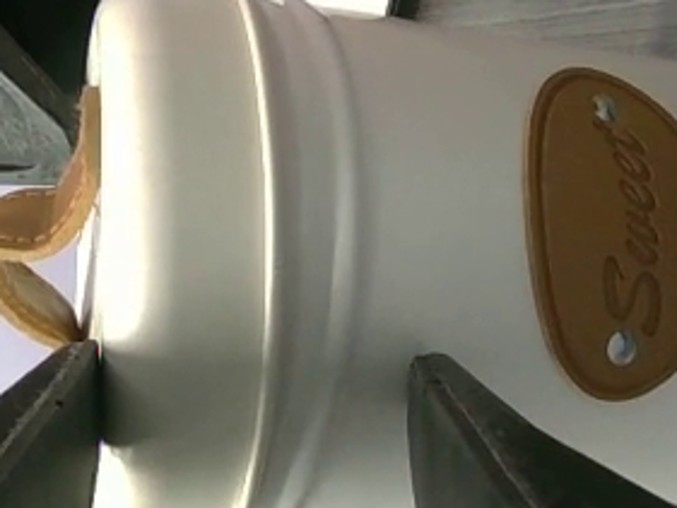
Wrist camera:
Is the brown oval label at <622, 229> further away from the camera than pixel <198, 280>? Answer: yep
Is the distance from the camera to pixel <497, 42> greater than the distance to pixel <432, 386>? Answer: yep
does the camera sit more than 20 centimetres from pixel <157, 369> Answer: nope
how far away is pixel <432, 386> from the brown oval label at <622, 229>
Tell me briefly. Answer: approx 4.9 centimetres
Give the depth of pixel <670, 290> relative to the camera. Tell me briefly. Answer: Close to 16.3 centimetres.
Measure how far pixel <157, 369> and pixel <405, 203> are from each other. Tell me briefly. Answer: Estimated: 4.4 centimetres.
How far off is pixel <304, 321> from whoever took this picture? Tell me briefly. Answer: 13.7 centimetres or so.
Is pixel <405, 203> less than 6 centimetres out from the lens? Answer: nope
